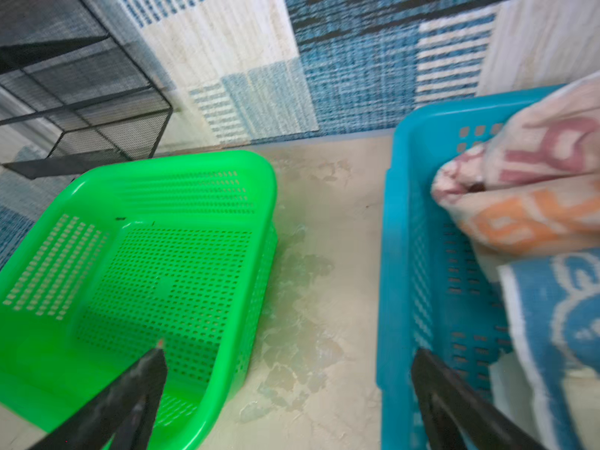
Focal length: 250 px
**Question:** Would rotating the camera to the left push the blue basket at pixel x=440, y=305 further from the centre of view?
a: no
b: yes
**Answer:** b

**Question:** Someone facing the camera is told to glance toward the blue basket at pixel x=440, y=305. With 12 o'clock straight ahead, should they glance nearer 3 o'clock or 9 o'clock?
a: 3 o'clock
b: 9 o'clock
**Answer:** b

